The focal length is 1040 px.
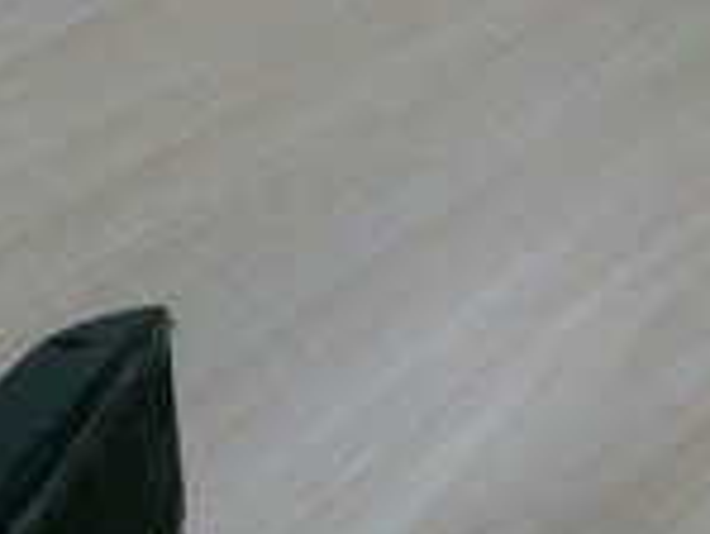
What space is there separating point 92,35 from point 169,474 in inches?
4.98

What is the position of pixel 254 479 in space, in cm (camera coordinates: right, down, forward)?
(-1.4, 3.1, 15.3)

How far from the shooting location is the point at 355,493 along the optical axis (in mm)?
152

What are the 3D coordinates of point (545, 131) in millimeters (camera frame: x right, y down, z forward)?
(37, -26, 198)

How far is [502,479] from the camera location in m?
0.154

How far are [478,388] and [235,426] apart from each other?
0.038m

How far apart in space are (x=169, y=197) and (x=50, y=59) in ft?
0.139

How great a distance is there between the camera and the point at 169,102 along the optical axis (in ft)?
0.651

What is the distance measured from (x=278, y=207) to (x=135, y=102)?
0.120ft

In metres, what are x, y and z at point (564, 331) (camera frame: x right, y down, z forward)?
(0.035, 0.011, 0.170)

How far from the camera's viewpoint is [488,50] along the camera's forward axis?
0.211 m

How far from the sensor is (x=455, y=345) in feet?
0.551

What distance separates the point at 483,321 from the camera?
171mm

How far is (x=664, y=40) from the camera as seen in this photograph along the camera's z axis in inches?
8.48

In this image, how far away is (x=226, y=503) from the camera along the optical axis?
0.493 ft

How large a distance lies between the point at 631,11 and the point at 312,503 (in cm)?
13.1

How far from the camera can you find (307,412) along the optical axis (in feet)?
0.523

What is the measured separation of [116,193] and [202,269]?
2.3cm
